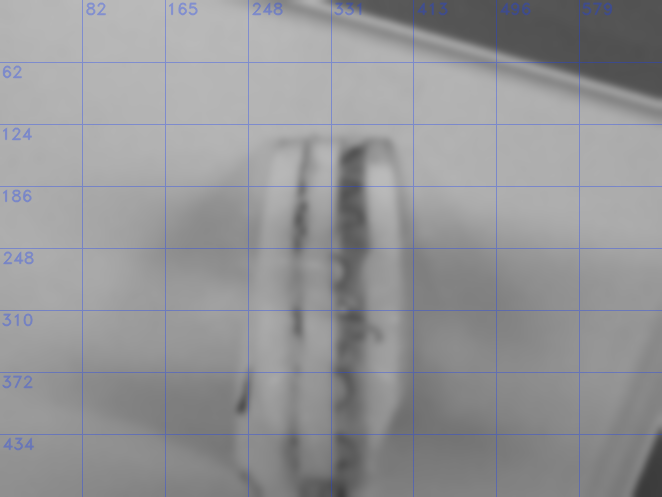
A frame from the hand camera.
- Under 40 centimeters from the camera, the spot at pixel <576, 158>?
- yes
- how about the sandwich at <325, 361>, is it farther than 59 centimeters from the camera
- no
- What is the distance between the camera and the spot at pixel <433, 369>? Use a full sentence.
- In this image, the depth of the spot at pixel <433, 369> is roughly 33.6 centimeters.
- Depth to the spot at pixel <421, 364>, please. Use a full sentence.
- The camera sees the spot at pixel <421, 364> at a depth of 33.6 centimeters.
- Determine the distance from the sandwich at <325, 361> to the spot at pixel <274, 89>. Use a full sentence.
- The distance separating the sandwich at <325, 361> and the spot at pixel <274, 89> is roughly 11.3 centimeters.
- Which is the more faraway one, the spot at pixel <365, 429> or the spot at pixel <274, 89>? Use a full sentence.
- Comparing the spot at pixel <274, 89> and the spot at pixel <365, 429>, the more distant object is the spot at pixel <274, 89>.
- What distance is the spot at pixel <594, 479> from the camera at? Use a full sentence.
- The z-distance from the camera to the spot at pixel <594, 479> is 35.3 centimeters.
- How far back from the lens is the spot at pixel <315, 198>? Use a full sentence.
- In this image, the depth of the spot at pixel <315, 198> is roughly 29.1 centimeters.
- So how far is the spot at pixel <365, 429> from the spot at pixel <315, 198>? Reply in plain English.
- Straight-line distance, the spot at pixel <365, 429> to the spot at pixel <315, 198>: 9.0 centimeters.
